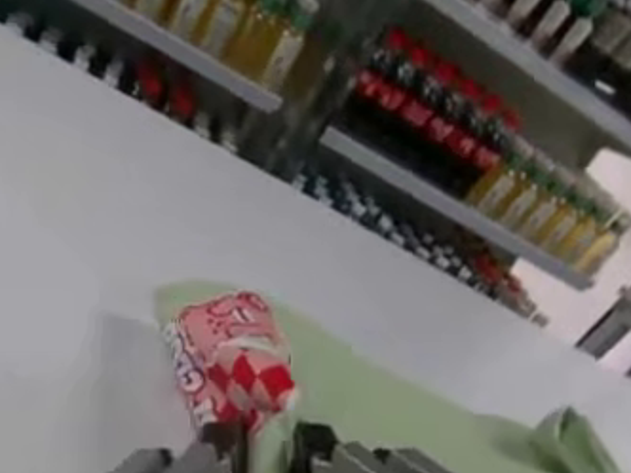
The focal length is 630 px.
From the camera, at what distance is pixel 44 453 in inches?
7.65

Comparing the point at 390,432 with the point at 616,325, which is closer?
the point at 390,432

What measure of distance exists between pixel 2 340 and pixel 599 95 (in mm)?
1590

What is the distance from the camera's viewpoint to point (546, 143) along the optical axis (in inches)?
76.78

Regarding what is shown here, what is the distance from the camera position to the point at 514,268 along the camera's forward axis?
83.83 inches

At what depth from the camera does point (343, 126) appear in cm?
143.3

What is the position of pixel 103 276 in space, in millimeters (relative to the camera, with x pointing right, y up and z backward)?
(-105, -19, -298)

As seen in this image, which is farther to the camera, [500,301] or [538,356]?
[500,301]

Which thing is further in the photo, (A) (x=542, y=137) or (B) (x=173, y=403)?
(A) (x=542, y=137)

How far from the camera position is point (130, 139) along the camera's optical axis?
456 millimetres

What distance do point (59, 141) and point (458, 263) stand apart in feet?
4.659

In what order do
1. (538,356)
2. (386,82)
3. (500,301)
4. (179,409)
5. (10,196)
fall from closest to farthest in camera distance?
(179,409), (10,196), (538,356), (386,82), (500,301)

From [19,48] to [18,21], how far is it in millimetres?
927

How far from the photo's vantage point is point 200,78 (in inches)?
60.20

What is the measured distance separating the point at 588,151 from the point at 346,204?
868 mm

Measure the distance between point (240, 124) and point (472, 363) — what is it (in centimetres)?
114.3

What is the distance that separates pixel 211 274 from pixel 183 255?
20 mm

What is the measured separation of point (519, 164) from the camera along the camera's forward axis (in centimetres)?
156.5

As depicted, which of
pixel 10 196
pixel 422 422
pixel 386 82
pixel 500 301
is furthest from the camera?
pixel 500 301

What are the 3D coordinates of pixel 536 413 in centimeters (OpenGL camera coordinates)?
(17.0, -13.8, -50.4)

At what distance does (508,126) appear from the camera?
1537 mm

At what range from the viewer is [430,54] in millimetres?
1709

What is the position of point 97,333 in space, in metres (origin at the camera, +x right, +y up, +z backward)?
(-0.095, -0.042, -0.261)
